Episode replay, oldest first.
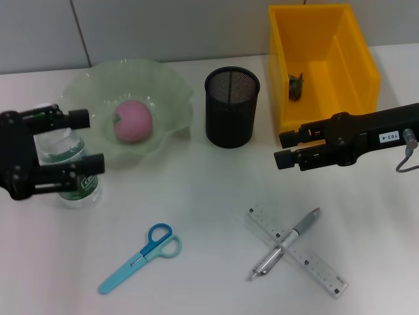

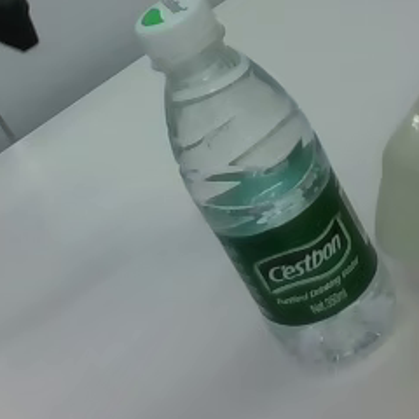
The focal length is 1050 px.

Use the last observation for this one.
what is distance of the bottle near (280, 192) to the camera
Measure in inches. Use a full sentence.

From the lens, the bottle near (280, 192) is about 16.9 in away.

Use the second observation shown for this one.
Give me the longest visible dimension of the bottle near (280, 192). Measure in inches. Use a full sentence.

Measured along its longest side, the bottle near (280, 192) is about 7.1 in.

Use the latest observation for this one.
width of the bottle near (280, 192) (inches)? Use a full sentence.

The real-world width of the bottle near (280, 192) is close to 2.3 in.

